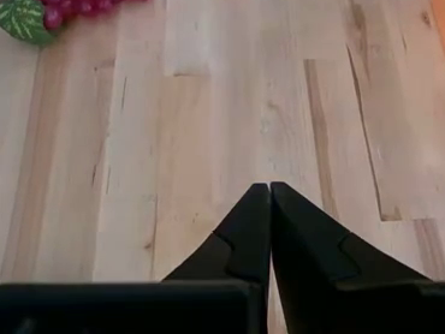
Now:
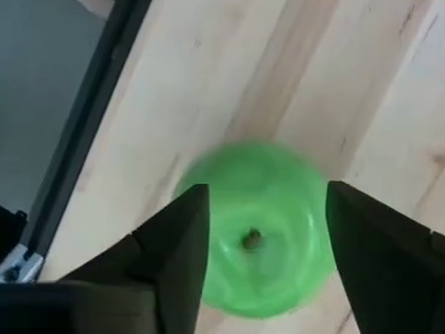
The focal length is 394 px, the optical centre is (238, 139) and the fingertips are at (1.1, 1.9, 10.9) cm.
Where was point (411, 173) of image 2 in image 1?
[136, 264]
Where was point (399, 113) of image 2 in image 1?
[111, 231]
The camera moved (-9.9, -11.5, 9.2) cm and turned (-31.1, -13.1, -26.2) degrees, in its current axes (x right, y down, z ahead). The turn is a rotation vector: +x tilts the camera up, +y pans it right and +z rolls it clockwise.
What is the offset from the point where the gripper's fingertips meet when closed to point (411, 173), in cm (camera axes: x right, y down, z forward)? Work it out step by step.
In image 1: (136, 264)
Lens distortion: small
With the camera's turn undone = (136, 264) rotated by (31.1, 13.1, 26.2) degrees = (233, 14)
Disparity in x = 233 - 411 = -178 px
Pixels from centre = 233 - 238 = -5 px
Depth = (focal length × move right - pixels from centre × move ahead) / disparity = (394 × (-9.9) - (-5) × 9.2) / (-178) = (-3900.6 - (-46)) / (-178) = -3854.6 / (-178) = 21.7 cm
Right of the camera = (x - centre x) × depth / focal length = (411 - 238) × 21.7 / 394 = 9.5 cm
Down from the camera = (y - centre y) × depth / focal length = (173 - 139) × 21.7 / 394 = 1.9 cm
From the fingertips = (right, down, depth) - fingertips = (9.5, 1.9, 21.7) - (1.1, 1.9, 10.9) = (8.4, 0.0, 10.8) cm
If I closed now, would that point be between the fingertips? no
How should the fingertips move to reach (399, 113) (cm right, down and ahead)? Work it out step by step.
In image 1: (111, 231)
Lens distortion: small
With the camera's turn undone = (111, 231) rotated by (31.1, 13.1, 26.2) degrees = (223, -28)
Disparity in x = 223 - 399 = -176 px
Pixels from centre = 223 - 238 = -15 px
Depth = (focal length × move right - pixels from centre × move ahead) / disparity = (394 × (-9.9) - (-15) × 9.2) / (-176) = (-3900.6 - (-138)) / (-176) = -3762.6 / (-176) = 21.4 cm
Right of the camera = (x - centre x) × depth / focal length = (399 - 238) × 21.4 / 394 = 8.7 cm
Down from the camera = (y - centre y) × depth / focal length = (113 - 139) × 21.4 / 394 = -1.4 cm
From the fingertips = (right, down, depth) - fingertips = (8.7, -1.4, 21.4) - (1.1, 1.9, 10.9) = (7.6, -3.3, 10.5) cm
If I closed now, would that point be between the fingertips? no
